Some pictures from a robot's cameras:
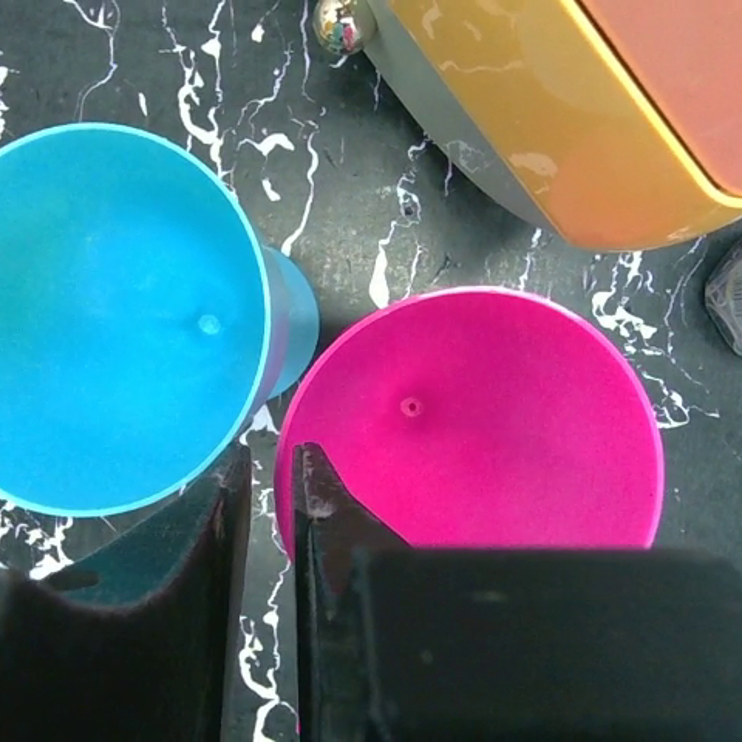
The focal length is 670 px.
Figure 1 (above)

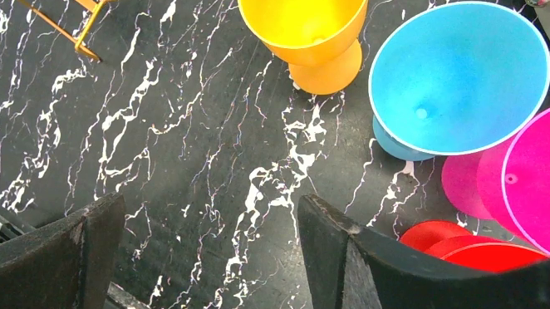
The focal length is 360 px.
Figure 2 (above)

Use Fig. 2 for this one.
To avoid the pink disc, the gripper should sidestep left.
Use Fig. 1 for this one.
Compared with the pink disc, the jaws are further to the left in the image.
